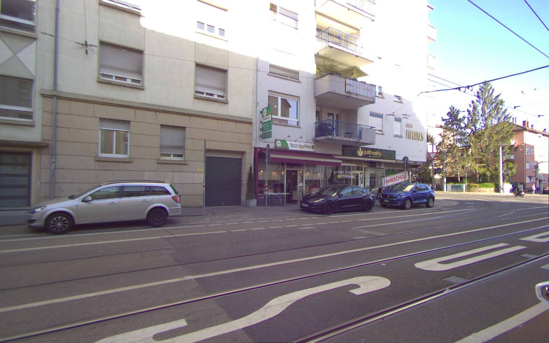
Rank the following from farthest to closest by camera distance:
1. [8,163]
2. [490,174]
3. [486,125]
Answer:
1. [490,174]
2. [486,125]
3. [8,163]

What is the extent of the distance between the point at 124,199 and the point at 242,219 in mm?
4155

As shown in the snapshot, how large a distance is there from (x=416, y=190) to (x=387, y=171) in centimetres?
747

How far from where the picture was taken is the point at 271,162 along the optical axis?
17727 millimetres

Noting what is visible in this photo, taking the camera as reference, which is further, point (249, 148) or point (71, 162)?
point (249, 148)

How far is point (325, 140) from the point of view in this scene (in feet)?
62.5

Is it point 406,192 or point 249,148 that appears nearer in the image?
point 249,148

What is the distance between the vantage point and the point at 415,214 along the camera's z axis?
499 inches

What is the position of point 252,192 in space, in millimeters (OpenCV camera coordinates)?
(-1362, 997, 15638)

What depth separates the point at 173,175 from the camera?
13.7m

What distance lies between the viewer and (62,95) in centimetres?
1143

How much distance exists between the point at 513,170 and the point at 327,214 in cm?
6310

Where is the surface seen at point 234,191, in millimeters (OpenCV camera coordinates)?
(-2379, 991, 15856)

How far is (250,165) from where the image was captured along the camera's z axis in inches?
627

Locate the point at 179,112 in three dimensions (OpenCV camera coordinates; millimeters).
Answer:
(-4792, -2907, 13878)

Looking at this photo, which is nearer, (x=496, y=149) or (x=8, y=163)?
(x=8, y=163)

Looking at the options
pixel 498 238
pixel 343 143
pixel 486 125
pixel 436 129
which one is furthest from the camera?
pixel 436 129

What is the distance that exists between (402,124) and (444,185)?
40658 millimetres

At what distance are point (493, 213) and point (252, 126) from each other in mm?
12685

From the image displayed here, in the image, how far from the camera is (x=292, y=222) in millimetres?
10064

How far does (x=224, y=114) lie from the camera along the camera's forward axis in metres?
15.0

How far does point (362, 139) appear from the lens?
1886 centimetres

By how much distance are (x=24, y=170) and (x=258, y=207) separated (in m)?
9.77
